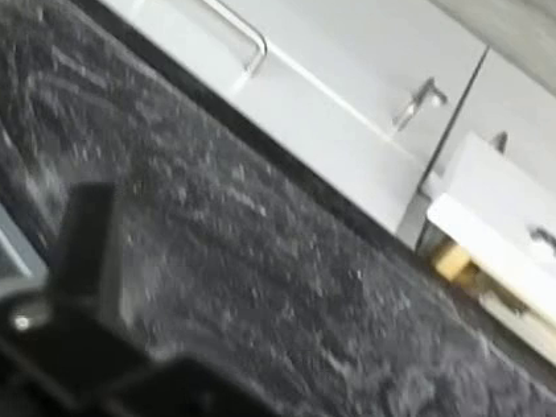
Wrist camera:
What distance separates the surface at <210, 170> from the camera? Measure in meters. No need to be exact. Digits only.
0.64

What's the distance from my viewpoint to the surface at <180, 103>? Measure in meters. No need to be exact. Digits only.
0.63

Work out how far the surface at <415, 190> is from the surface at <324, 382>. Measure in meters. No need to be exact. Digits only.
0.19

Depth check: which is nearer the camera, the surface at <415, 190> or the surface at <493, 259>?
surface at <493, 259>

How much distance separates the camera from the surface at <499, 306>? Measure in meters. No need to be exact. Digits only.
0.66

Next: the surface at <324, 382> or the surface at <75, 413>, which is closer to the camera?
surface at <75, 413>

